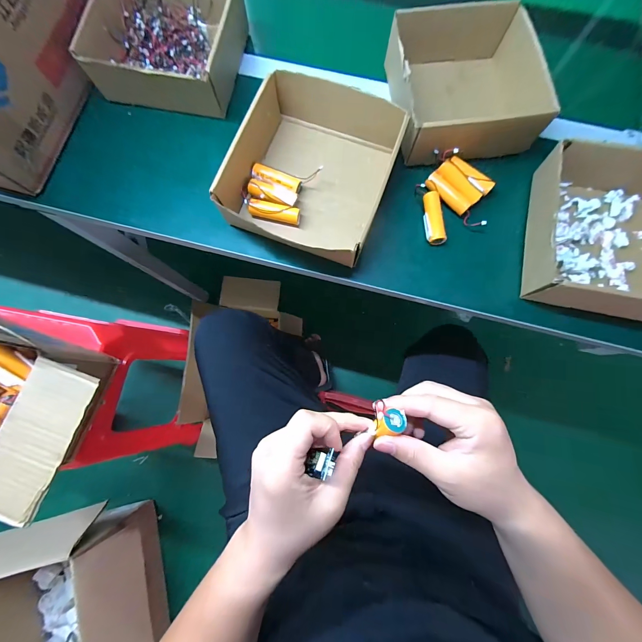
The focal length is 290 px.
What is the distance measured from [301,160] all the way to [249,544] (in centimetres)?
47.4

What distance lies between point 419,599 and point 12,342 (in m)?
0.571

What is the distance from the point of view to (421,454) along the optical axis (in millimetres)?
242

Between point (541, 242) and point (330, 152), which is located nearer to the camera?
point (541, 242)

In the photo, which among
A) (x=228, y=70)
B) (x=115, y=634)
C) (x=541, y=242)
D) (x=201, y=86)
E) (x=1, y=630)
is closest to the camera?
(x=541, y=242)

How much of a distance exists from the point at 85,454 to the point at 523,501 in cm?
77.2

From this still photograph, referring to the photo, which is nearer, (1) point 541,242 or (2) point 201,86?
(1) point 541,242

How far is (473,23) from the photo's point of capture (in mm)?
455

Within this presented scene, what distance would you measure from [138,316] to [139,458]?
0.549 metres

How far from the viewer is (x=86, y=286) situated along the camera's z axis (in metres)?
1.207

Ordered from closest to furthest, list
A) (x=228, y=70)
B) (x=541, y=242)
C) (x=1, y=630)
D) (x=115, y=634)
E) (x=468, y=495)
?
(x=468, y=495)
(x=541, y=242)
(x=228, y=70)
(x=115, y=634)
(x=1, y=630)

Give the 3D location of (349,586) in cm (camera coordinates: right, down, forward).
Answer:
(3.0, 27.8, 30.4)

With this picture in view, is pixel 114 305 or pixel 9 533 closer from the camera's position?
pixel 9 533

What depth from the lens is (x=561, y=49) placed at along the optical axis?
2.335ft

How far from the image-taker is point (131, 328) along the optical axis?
2.289 ft

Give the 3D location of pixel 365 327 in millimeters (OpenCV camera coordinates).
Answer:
(175, 26, 1145)

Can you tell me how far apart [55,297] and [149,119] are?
1.034 meters

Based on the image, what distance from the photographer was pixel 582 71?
706 millimetres

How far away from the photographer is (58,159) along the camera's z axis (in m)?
0.443

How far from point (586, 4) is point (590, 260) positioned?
2.285 ft

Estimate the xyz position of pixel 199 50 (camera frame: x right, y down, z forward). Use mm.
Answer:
(-193, -431, 460)

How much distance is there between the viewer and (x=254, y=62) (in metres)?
0.493

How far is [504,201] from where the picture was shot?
41.5 cm
